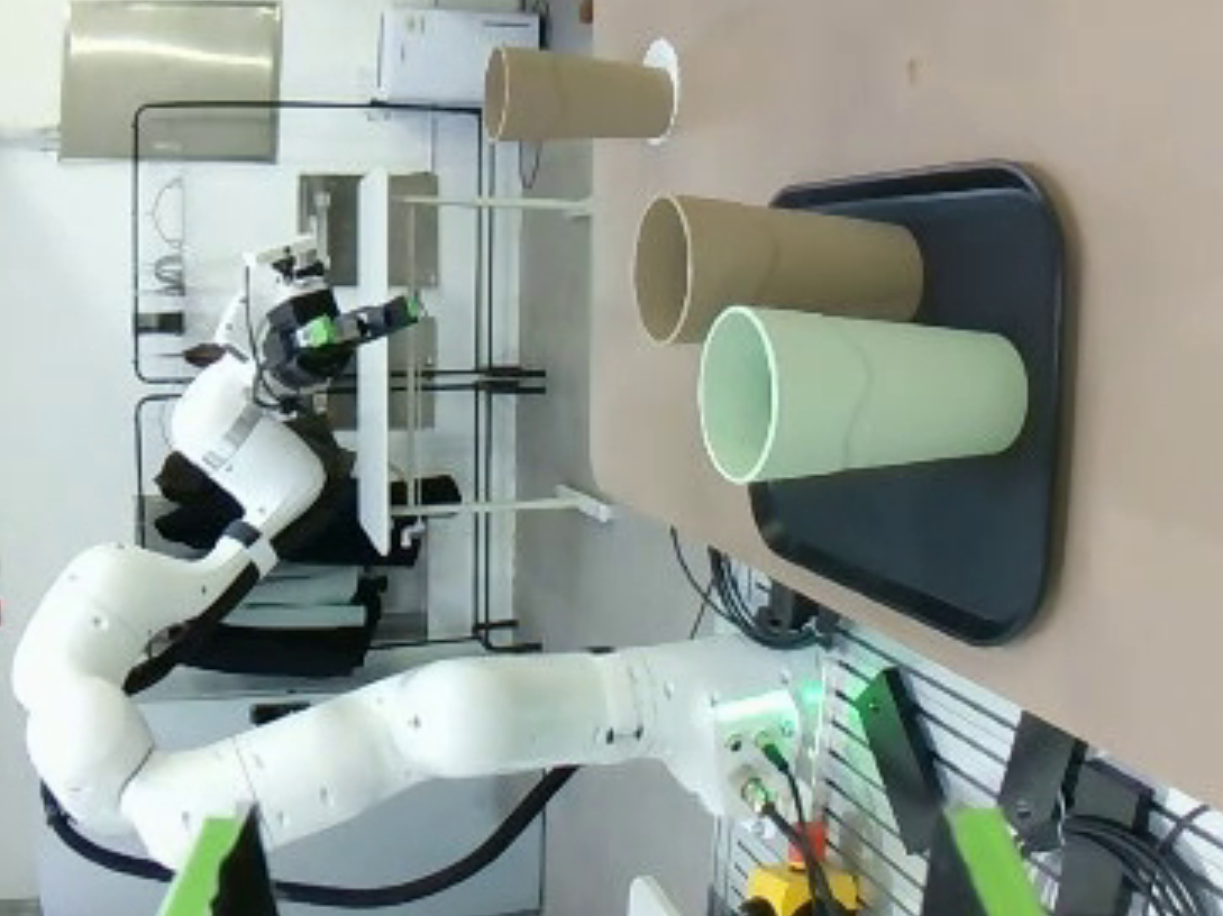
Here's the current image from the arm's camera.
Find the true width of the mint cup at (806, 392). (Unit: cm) approximately 7.2 centimetres
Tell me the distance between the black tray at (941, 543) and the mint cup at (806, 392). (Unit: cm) approximately 19.3 centimetres
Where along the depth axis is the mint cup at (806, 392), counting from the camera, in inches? approximately 21.7 inches
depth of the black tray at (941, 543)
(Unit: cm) approximately 68.4 centimetres
